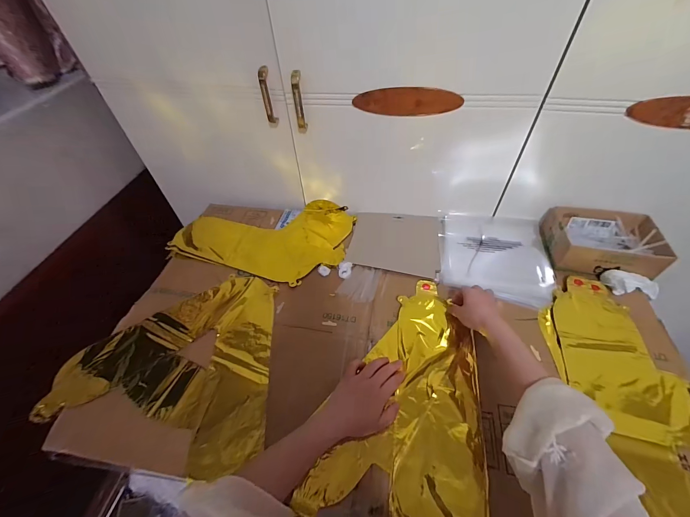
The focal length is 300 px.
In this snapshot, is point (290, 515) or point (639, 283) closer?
point (290, 515)

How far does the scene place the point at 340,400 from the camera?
48.4cm

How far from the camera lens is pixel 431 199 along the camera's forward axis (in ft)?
2.485

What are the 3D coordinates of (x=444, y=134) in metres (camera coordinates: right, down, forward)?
(0.216, -0.267, 0.659)

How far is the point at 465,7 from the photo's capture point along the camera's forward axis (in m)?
0.549

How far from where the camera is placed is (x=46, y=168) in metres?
0.844

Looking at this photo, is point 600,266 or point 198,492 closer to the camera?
point 198,492

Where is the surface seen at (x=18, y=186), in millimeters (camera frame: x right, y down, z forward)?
(-834, -184, 779)

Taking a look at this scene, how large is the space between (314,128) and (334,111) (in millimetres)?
52

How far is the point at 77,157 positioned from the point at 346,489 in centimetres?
114.1

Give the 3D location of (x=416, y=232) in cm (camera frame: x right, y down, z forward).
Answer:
(16.2, -5.8, 69.0)

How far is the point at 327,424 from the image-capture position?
18.35 inches

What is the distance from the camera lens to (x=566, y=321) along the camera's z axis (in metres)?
0.557

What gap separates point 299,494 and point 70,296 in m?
0.802

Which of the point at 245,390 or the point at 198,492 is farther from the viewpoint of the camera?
the point at 245,390

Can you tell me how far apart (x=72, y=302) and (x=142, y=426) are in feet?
1.527

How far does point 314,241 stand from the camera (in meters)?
0.730

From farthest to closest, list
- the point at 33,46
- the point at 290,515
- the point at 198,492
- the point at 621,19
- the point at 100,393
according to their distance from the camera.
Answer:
1. the point at 33,46
2. the point at 100,393
3. the point at 621,19
4. the point at 290,515
5. the point at 198,492

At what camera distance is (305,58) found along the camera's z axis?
1.840 ft

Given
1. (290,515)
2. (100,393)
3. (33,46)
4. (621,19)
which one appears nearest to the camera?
(290,515)

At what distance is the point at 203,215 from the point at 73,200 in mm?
497

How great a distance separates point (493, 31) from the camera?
54.9 centimetres

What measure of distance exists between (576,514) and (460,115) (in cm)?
63.4
